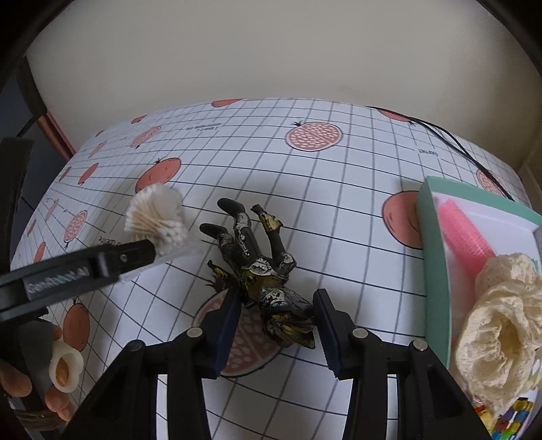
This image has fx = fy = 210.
I want to know how far the teal box at pixel column 430, row 254 is from the camera. Answer in cm. Return JSON.
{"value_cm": 11.6}

How far is the point at column 251, row 405 from where the picture was taken? Answer in cm. Return JSON.
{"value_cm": 9.7}

I'd like the distance from the camera to the point at column 333, row 389. Answer in cm. Return JSON.
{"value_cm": 9.7}

Give the depth of the point at column 451, row 267 relative to the camera. Answer in cm. Return JSON.
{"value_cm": 11.6}

What's the camera depth reading for the point at column 138, row 175? Answer in cm. Return JSON.
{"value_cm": 23.8}

Depth-wise, the point at column 205, row 131 or the point at column 445, row 256: which comes first? Return JSON.
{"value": "point at column 445, row 256"}

